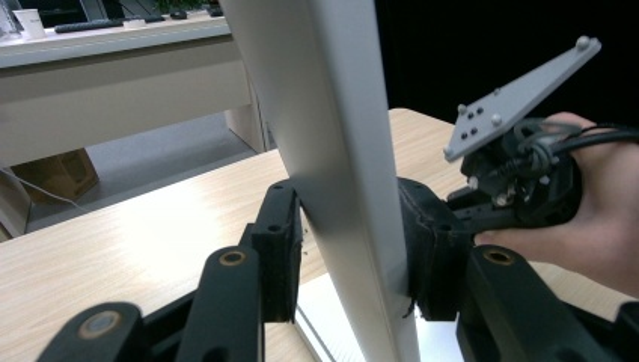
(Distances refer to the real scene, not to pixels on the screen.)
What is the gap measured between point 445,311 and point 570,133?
0.529ft

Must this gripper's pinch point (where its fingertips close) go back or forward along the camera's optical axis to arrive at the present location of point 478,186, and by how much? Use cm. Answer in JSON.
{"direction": "forward", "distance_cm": 8.6}

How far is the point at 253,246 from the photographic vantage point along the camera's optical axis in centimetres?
7.6

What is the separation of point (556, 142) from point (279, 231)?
0.17 m

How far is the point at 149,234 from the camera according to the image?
39.4cm

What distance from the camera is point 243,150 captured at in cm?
203.7

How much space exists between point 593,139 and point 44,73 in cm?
163.6

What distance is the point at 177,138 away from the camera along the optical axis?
7.384ft

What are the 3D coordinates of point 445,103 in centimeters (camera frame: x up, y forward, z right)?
(31.7, 131.4, 50.8)

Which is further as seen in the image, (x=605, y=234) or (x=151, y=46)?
(x=151, y=46)

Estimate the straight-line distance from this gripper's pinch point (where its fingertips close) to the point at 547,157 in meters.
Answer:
0.12

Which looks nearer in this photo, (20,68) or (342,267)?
(342,267)

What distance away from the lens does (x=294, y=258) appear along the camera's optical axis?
81 mm

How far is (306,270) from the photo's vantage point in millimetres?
332

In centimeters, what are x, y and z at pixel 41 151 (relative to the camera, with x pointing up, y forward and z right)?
(12.6, 134.4, -115.3)

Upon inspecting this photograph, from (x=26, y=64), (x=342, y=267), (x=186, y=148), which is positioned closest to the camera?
(x=342, y=267)

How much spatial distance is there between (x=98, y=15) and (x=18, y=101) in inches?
138.46

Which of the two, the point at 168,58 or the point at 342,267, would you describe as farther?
the point at 168,58

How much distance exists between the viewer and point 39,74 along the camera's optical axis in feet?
4.02

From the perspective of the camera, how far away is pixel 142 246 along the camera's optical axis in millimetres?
377

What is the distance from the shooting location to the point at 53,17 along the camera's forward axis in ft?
11.89

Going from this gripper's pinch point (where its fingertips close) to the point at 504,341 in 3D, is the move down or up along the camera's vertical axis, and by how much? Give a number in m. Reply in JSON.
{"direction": "down", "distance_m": 0.018}

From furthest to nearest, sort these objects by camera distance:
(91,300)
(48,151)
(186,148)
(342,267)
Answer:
(186,148), (48,151), (91,300), (342,267)

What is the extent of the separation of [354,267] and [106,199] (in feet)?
6.32

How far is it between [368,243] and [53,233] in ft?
1.59

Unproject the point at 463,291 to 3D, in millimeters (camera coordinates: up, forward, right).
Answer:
(-25, 74, 33)

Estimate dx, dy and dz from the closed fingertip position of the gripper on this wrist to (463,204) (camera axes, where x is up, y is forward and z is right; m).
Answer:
(-0.011, 0.156, 0.110)
